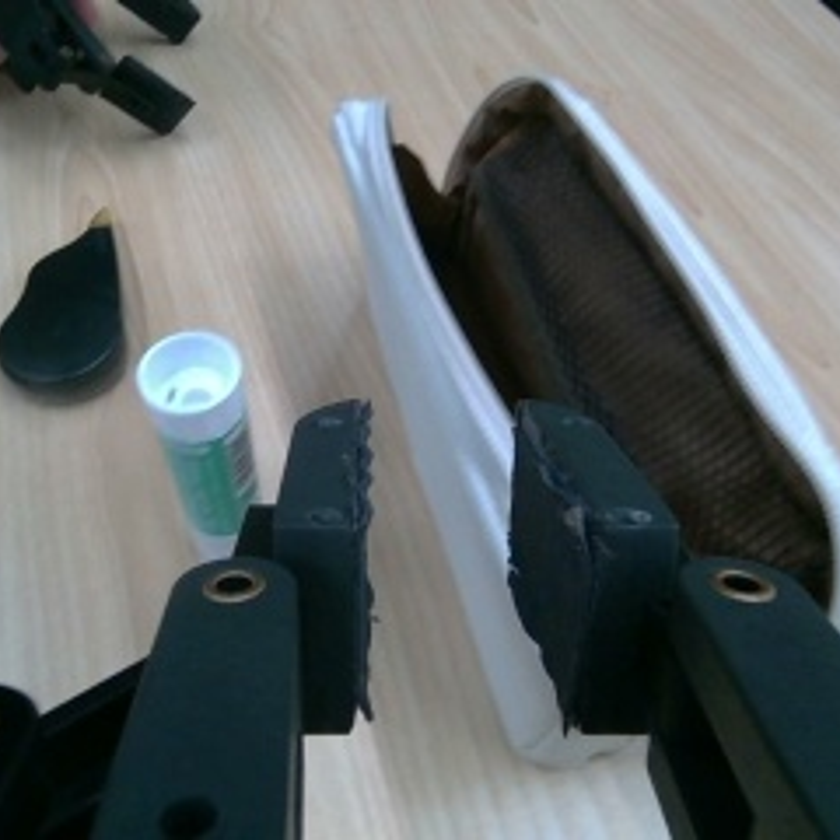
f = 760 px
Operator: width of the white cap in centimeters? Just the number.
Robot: 2.6
